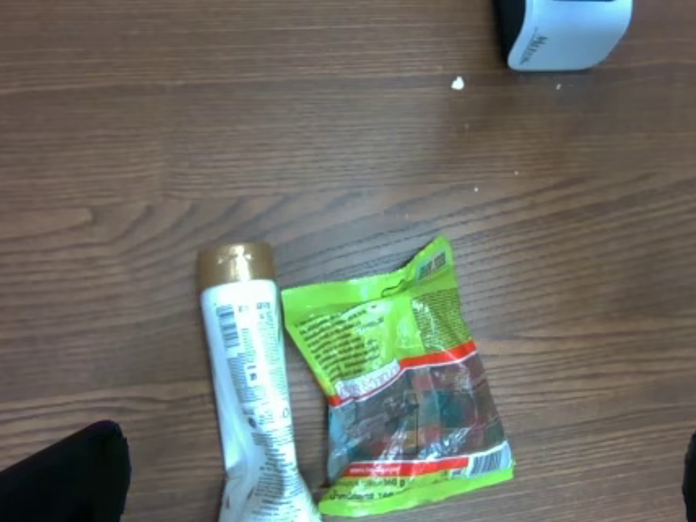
**What distance is there between pixel (374, 122) and the scanner at pixel (568, 12)? Measure in inches. Digits only.**
6.4

**Tell me which of pixel (252, 366) and pixel (47, 91) sits nearer to the lens.**
pixel (252, 366)

**If you stretched a string from pixel (252, 366) straight to pixel (51, 117), how long would it be? Measure in inches. Digits only.**
9.0

**Estimate depth: the scanner at pixel (568, 12). Measure in inches. Digits only.**
14.7

